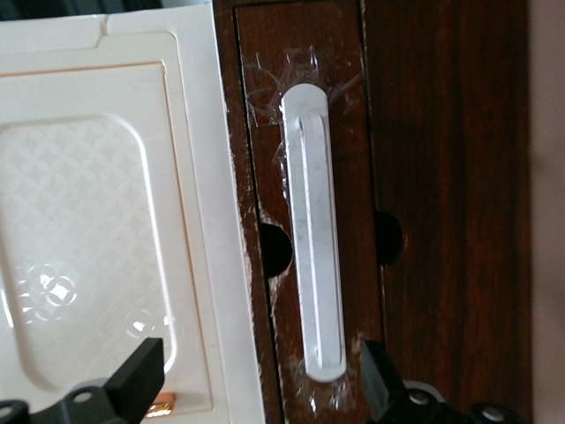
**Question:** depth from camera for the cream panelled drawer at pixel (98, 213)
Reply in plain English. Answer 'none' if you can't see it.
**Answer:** Looks like 249 mm.

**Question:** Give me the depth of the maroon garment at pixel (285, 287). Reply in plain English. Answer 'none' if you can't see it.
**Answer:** none

